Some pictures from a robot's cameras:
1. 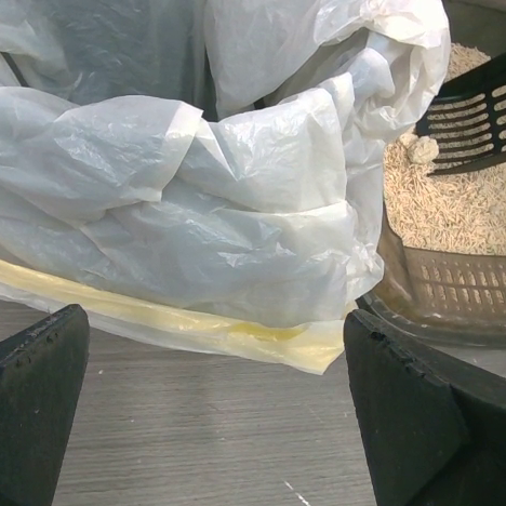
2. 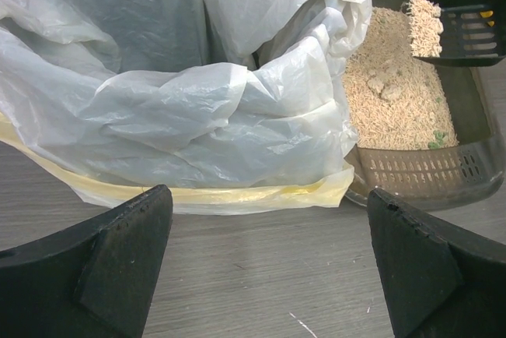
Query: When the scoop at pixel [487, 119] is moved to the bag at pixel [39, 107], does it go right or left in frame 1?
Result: Left.
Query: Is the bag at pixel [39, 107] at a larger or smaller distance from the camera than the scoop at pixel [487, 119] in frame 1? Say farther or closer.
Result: Closer.
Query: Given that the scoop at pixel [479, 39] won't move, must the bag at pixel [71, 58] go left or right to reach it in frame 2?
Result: Right.
